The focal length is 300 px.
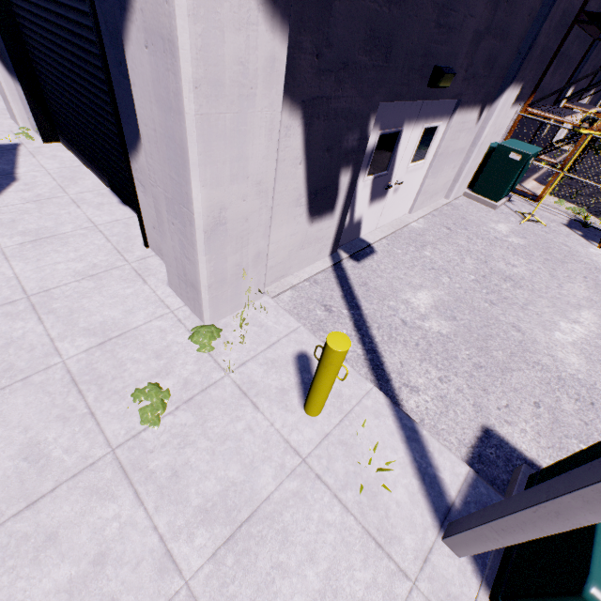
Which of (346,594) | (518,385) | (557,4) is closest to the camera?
(346,594)

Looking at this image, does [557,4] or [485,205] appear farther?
[485,205]

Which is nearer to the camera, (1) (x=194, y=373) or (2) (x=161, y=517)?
(2) (x=161, y=517)

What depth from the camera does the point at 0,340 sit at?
11.0 feet

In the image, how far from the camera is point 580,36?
9.28m

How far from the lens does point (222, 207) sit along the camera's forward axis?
117 inches

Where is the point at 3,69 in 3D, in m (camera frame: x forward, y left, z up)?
(6.64, 6.57, 5.09)

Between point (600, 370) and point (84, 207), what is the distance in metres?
9.08

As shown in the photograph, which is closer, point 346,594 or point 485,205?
point 346,594

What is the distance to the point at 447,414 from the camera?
3.72 metres

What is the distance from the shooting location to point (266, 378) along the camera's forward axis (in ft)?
11.5

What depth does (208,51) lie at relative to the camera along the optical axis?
2.11 meters

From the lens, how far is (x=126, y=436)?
285 cm

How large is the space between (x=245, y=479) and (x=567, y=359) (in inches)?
205

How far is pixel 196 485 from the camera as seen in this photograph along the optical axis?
104 inches

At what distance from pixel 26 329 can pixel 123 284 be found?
3.80 ft

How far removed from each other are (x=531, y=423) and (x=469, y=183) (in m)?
8.00

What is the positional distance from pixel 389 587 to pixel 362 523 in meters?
0.44

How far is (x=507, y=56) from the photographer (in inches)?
248

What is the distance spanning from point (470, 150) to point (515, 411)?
6.86 metres

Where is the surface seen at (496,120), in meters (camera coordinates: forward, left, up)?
(7.49, -4.88, 4.48)

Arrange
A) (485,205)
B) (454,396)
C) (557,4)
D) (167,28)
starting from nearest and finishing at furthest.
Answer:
1. (167,28)
2. (454,396)
3. (557,4)
4. (485,205)

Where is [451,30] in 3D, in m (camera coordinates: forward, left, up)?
(4.36, -2.19, 3.92)
